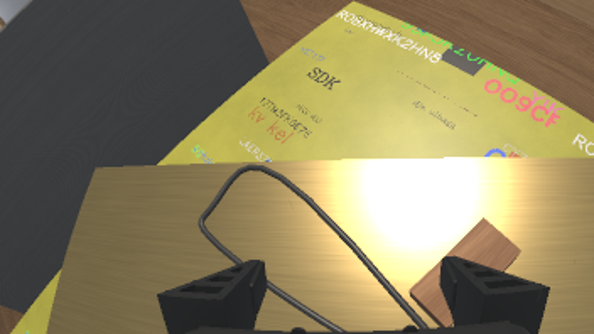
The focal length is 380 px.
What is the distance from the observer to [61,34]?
456mm

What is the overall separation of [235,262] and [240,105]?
140mm

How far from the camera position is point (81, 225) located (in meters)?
0.310

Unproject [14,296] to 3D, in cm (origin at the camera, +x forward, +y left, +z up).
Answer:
(59.8, 58.5, -24.9)

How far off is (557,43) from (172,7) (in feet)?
3.924

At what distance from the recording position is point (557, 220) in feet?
0.624

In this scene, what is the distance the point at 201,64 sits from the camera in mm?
652

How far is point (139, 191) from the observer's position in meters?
0.306

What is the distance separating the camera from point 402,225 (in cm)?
22.2

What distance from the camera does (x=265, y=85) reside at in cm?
32.5

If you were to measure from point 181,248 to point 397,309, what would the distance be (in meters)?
0.156

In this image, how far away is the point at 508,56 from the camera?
1.063m

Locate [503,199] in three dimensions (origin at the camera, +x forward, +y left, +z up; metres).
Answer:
(0.209, -0.127, -0.020)

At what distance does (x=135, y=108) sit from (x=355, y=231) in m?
0.514

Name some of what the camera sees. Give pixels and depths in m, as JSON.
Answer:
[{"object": "block", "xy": [473, 248], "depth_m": 0.183}]
